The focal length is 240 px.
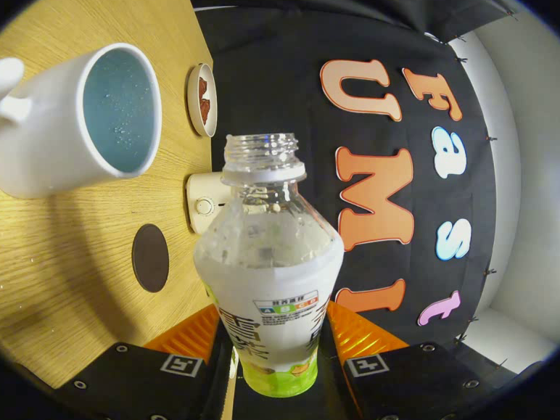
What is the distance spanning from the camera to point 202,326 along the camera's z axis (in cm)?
11.0

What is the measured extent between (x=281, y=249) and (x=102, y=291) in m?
0.175

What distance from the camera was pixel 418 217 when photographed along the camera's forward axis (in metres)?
0.732

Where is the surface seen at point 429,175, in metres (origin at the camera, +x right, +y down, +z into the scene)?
(0.537, -0.138, 0.729)

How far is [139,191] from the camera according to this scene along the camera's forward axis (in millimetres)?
247

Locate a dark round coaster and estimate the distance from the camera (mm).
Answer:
(150, 257), 250 mm

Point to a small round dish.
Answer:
(202,99)

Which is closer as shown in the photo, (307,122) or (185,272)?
(185,272)

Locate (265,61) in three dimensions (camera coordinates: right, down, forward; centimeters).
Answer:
(-4.7, -55.0, 62.7)

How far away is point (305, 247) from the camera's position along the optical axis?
0.085 meters

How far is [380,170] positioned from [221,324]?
69.5cm

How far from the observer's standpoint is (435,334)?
821mm

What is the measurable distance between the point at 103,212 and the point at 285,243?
18.5 cm

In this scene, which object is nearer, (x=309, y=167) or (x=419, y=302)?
(x=309, y=167)

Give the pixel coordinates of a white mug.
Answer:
(61, 123)

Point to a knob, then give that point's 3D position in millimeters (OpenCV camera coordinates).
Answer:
(204,201), at (-126, -16, 386)

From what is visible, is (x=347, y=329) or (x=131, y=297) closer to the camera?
(x=347, y=329)

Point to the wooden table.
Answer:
[46,272]

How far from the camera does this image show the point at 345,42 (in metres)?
0.654

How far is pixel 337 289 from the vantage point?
0.710 meters

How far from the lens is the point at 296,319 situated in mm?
91

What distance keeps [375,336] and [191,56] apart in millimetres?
665
